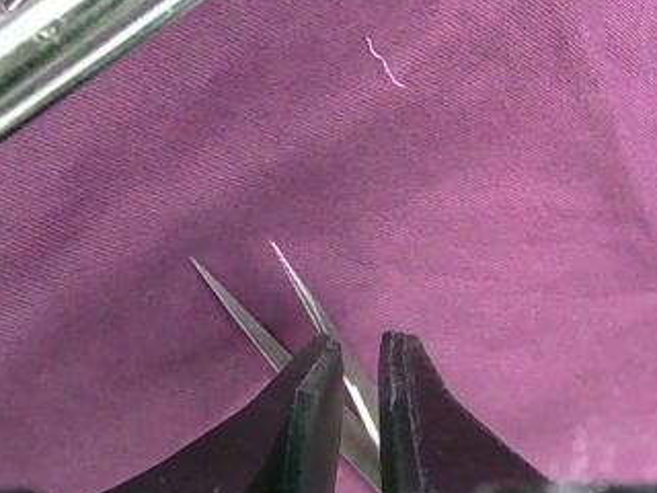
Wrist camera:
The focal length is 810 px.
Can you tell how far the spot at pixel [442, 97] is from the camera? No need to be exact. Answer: The spot at pixel [442, 97] sits about 15 cm away.
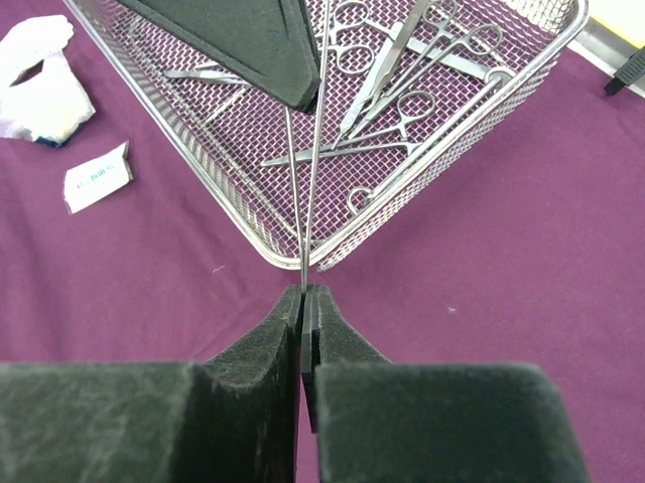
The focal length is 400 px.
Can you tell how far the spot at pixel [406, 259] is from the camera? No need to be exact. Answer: The spot at pixel [406, 259] sits about 28 cm away.
